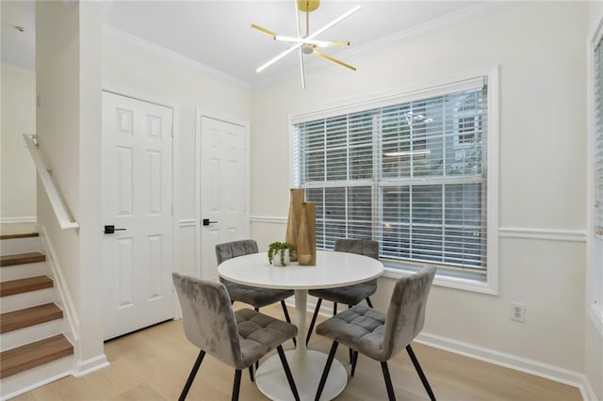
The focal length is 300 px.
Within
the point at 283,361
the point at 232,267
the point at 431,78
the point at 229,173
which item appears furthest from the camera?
the point at 229,173

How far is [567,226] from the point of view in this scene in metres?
1.99

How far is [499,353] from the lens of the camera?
2211 millimetres

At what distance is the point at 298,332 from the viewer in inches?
75.4

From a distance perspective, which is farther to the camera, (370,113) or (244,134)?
(244,134)

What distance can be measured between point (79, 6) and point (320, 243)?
2886 millimetres

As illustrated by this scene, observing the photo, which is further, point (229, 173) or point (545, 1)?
point (229, 173)

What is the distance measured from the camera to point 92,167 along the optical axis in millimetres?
2176

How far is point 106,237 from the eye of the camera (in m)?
2.60

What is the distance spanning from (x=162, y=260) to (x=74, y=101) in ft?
5.17

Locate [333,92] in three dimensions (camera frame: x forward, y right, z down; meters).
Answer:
(3.18, 0.34, -1.16)

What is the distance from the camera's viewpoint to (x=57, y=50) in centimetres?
238

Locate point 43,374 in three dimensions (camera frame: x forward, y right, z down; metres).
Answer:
(1.98, -1.72, 1.16)

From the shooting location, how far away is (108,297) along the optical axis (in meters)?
2.58

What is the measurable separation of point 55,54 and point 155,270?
2037 millimetres

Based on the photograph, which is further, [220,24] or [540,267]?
[220,24]

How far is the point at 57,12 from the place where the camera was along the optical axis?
2.35 metres

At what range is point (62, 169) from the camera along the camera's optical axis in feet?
7.75

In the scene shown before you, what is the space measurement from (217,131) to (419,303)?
2.88 metres

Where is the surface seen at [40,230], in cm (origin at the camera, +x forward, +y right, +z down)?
(272, -239, 27)

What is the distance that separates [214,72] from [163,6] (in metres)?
1.14

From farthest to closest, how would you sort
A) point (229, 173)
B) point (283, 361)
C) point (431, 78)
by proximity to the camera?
point (229, 173) > point (431, 78) > point (283, 361)

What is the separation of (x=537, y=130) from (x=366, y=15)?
1549 millimetres
